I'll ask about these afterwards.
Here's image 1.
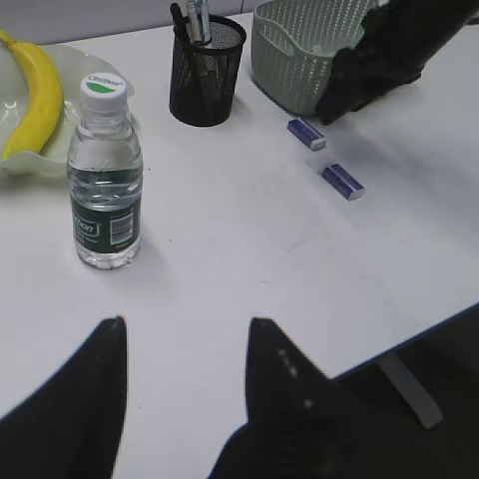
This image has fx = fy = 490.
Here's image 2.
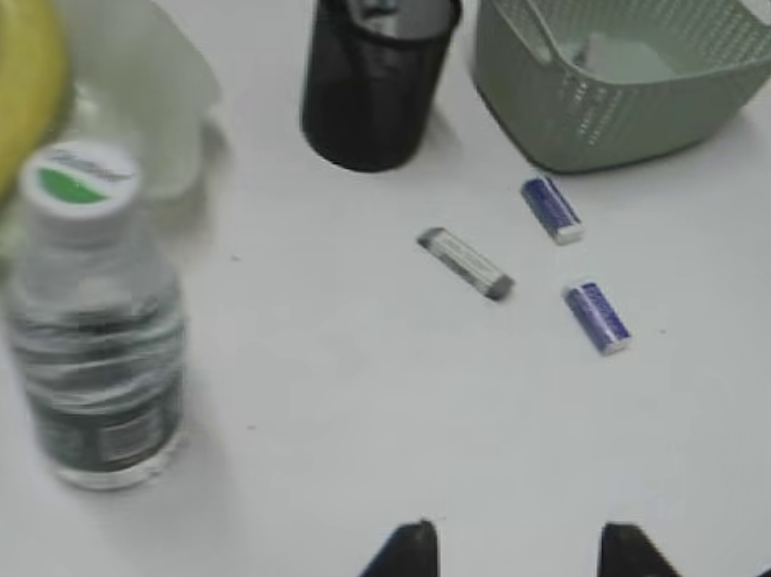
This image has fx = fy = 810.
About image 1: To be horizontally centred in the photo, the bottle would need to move right.
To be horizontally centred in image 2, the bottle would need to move right.
